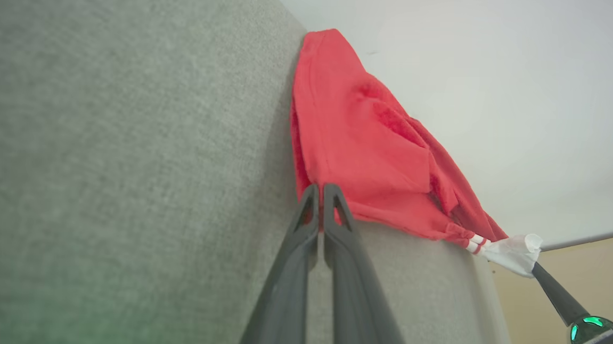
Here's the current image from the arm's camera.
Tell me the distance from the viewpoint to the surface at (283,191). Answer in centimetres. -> Maybe 13.5 cm.
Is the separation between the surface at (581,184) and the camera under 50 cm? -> no
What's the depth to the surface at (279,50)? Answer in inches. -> Estimated at 7.6 in.
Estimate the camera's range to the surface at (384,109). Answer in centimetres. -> Looks like 27.8 cm.
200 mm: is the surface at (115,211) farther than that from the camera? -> no
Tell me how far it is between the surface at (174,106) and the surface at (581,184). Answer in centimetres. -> About 111.5 cm apart.
